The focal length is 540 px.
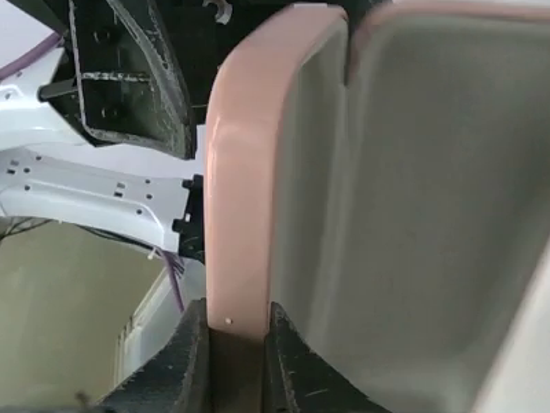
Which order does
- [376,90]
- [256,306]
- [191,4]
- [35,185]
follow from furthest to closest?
[35,185] > [191,4] > [376,90] > [256,306]

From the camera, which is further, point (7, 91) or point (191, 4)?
point (7, 91)

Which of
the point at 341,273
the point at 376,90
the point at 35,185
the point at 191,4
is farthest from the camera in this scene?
the point at 35,185

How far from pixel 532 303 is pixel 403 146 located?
0.745 feet

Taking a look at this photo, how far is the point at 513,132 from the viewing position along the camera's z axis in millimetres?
182

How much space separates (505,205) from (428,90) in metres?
0.055

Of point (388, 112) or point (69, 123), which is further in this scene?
point (69, 123)

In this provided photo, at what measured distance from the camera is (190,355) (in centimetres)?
9.7

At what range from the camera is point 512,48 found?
6.55 inches

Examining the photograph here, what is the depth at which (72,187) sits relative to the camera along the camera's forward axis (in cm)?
50.7

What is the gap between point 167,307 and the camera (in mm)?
937

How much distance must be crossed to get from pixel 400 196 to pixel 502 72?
49mm

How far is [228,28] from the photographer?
251 millimetres

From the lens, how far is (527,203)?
7.75 inches

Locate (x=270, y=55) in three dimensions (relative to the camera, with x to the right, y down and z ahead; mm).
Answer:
(-1, -31, 114)

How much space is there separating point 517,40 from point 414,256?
0.080 metres

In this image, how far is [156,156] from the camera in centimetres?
85.2

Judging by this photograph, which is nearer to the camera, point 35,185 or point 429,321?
point 429,321

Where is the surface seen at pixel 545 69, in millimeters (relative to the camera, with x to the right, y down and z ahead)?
(81, -41, 169)

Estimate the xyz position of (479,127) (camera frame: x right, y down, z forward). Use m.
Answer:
(0.066, -0.025, 0.181)

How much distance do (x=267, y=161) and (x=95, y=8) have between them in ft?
0.487

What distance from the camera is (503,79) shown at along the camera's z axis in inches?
6.78
